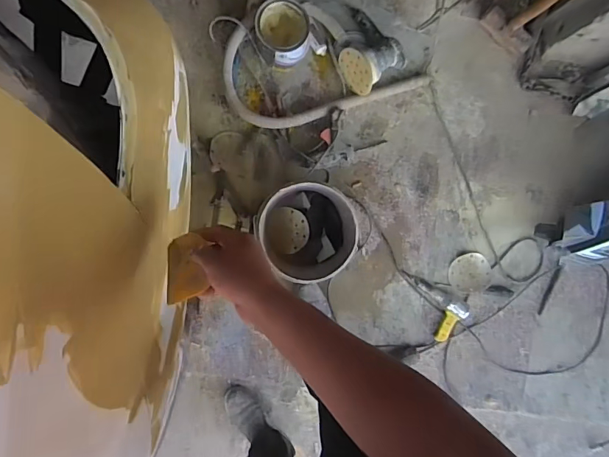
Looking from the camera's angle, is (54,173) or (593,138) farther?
(593,138)

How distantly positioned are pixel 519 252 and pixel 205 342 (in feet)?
3.433

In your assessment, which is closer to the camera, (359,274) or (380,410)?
(380,410)

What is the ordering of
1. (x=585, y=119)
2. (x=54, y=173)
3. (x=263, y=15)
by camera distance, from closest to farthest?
(x=54, y=173) → (x=263, y=15) → (x=585, y=119)

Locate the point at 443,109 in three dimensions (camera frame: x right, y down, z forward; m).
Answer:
(0.443, -0.378, 1.346)

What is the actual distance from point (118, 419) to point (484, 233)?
117.2 cm

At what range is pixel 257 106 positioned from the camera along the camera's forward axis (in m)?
1.313

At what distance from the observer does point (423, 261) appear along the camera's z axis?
1.367m

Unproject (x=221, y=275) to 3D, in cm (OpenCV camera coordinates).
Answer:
(-9.7, 5.5, 50.4)

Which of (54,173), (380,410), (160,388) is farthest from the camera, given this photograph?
(160,388)

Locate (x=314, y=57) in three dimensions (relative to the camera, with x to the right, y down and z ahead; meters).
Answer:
(0.031, -0.531, 1.325)

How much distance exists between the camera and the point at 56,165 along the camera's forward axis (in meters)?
0.373

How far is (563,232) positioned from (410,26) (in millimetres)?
806

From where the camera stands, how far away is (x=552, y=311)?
139.3 centimetres

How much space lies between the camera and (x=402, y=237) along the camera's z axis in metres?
1.361

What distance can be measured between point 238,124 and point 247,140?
55 mm

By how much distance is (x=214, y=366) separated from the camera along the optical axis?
1.348 meters

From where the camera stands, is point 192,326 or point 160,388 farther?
point 192,326

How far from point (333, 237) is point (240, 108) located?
1.563 feet

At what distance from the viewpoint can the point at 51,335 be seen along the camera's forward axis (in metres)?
0.403

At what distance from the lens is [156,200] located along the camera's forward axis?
2.008 ft

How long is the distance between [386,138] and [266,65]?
0.440m

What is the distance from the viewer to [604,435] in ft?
4.631
